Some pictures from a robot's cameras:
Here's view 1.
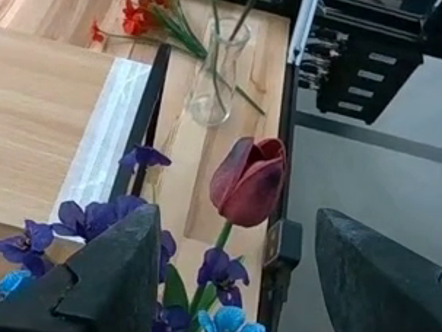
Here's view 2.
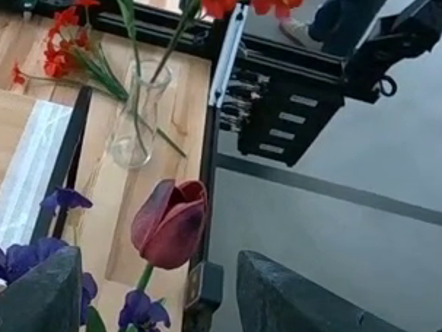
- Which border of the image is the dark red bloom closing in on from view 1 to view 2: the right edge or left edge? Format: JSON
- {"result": "left edge"}
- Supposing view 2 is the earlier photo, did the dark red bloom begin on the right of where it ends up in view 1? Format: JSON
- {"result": "no"}
